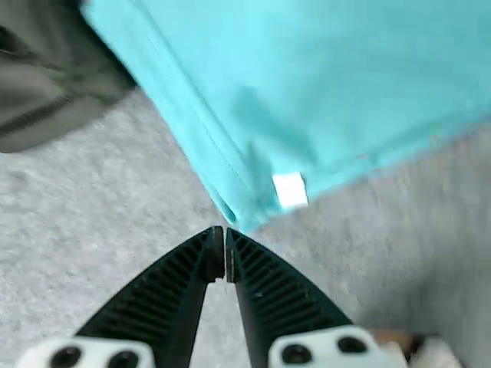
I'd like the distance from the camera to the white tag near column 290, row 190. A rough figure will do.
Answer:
Roughly 19 centimeters.
